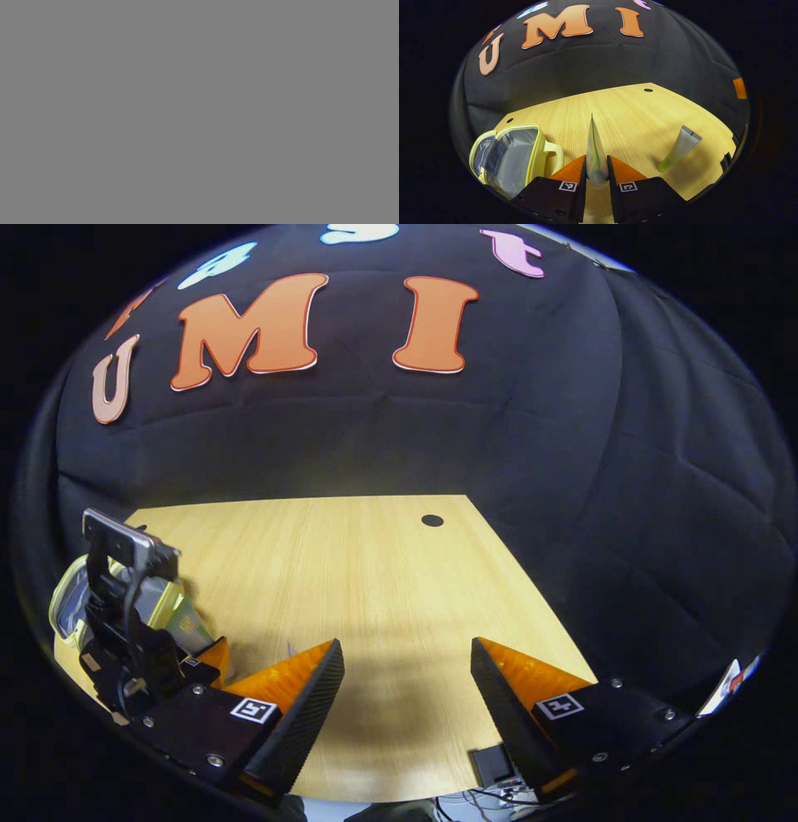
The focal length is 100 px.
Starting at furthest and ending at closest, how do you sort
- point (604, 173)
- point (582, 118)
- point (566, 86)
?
point (566, 86)
point (582, 118)
point (604, 173)

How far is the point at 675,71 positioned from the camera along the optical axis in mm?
571

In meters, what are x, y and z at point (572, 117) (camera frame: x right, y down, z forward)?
(-0.103, 0.016, 0.389)

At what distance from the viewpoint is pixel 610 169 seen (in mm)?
102

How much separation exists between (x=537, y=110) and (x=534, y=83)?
181 millimetres

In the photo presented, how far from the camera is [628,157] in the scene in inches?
7.86

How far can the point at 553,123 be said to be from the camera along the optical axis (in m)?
0.367

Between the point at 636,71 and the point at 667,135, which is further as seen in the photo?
the point at 636,71

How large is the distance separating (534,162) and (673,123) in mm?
405

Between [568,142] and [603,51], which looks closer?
[568,142]

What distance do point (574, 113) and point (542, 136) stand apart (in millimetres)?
204

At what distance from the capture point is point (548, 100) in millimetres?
558

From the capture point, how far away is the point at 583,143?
0.260m

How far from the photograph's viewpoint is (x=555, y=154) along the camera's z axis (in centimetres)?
23.0

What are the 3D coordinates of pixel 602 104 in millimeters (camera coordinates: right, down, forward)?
(20, -47, 445)

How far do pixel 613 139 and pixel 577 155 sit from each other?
4.18 inches

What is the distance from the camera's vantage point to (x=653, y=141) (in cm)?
22.7

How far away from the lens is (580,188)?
63 millimetres

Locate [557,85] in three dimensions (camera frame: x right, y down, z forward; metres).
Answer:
(-0.229, -0.182, 0.519)

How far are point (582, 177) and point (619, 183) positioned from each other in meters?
0.038

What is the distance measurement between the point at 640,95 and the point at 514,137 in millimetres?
607

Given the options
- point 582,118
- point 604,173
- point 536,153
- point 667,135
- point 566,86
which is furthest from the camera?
point 566,86

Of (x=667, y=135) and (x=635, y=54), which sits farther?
(x=635, y=54)
